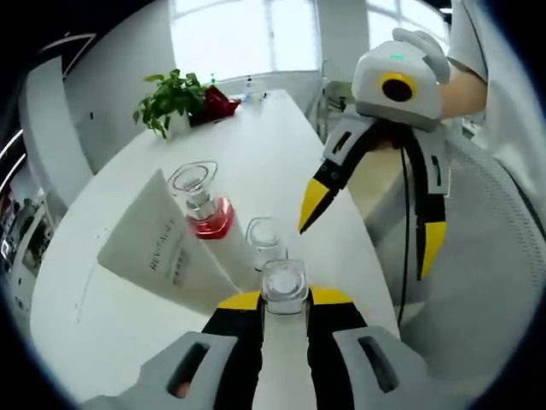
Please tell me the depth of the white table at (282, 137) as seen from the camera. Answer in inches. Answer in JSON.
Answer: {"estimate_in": 22}
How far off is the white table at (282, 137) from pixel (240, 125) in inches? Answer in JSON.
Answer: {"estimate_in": 10}
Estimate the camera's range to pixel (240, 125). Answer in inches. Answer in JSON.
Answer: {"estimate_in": 28}
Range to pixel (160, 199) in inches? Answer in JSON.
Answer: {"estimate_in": 3}
